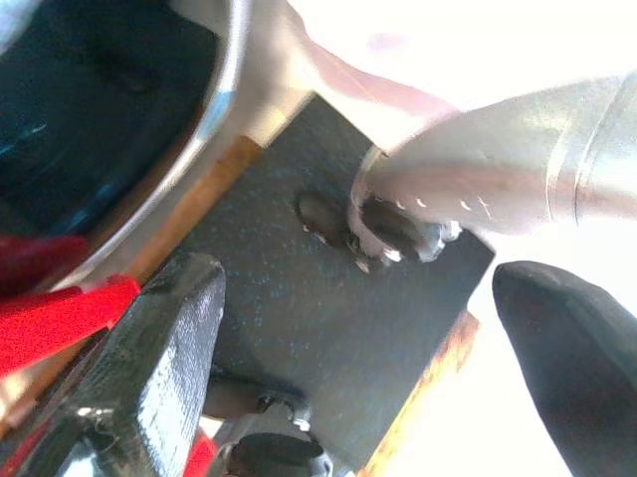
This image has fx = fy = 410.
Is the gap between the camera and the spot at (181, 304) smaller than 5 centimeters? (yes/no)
No.
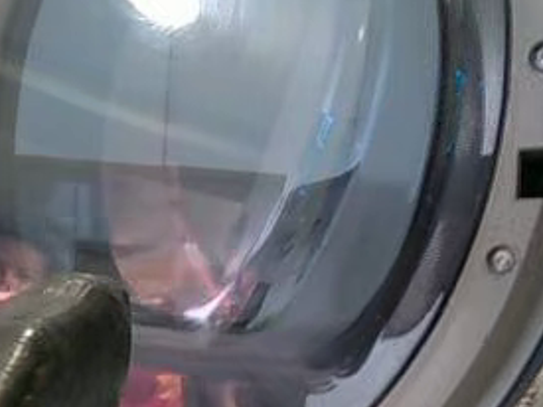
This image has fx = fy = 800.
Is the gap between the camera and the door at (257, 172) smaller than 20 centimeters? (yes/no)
No.
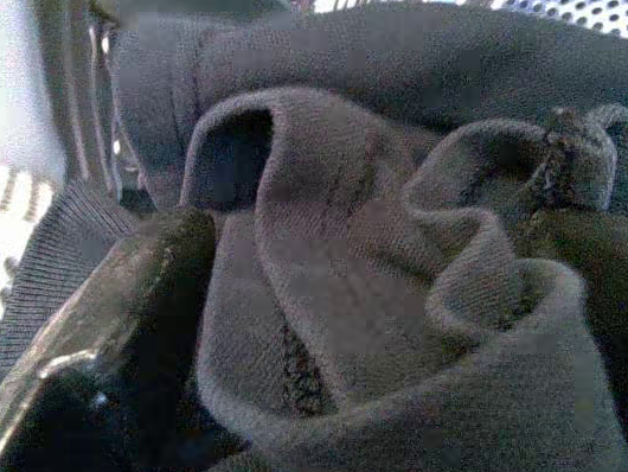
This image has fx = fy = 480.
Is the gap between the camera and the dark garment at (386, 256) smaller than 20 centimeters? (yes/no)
Yes.
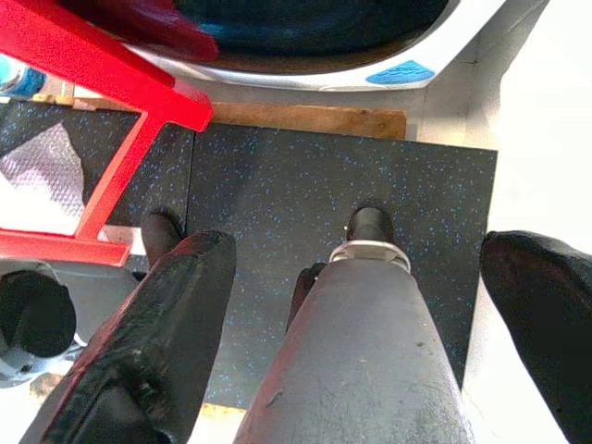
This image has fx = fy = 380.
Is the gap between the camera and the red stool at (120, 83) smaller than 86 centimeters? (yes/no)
Yes.
